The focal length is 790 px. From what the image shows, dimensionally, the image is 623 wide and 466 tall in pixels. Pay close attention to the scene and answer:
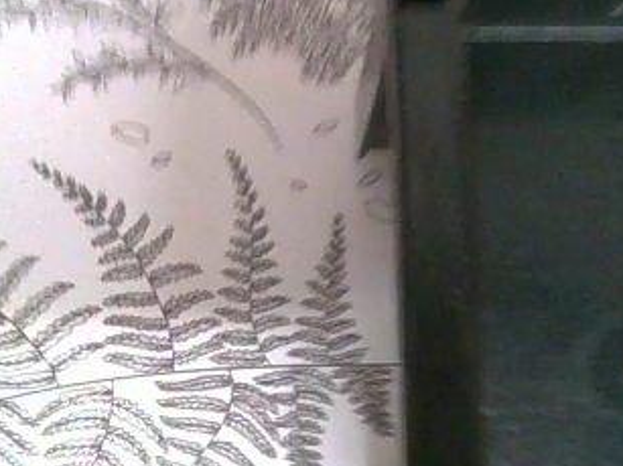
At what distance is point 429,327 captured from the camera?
3.80 inches

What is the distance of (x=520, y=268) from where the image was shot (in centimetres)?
17.3

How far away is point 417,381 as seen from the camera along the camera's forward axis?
3.78 inches

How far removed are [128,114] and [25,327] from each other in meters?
0.052

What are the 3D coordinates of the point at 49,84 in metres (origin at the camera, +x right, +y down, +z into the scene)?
(-0.059, -0.034, 0.183)

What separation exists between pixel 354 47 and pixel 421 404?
0.109 metres

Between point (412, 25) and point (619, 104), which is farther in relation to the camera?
point (619, 104)

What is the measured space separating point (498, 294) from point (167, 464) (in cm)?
8.0

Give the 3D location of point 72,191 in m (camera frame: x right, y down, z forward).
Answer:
(-0.053, -0.009, 0.180)

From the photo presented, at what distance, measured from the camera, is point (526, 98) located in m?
0.177

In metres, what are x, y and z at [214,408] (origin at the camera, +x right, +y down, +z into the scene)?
(-0.021, 0.038, 0.173)

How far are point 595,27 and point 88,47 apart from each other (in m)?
0.116

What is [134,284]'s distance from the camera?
17.7cm

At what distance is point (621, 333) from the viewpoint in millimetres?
171

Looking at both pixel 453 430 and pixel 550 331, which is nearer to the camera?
pixel 453 430

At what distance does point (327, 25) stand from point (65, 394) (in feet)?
0.332

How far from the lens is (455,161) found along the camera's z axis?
9.9cm

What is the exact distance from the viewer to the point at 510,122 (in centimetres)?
17.7

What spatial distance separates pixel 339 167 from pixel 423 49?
7.9cm

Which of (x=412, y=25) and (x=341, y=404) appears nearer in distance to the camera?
(x=412, y=25)

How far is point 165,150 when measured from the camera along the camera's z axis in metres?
0.181
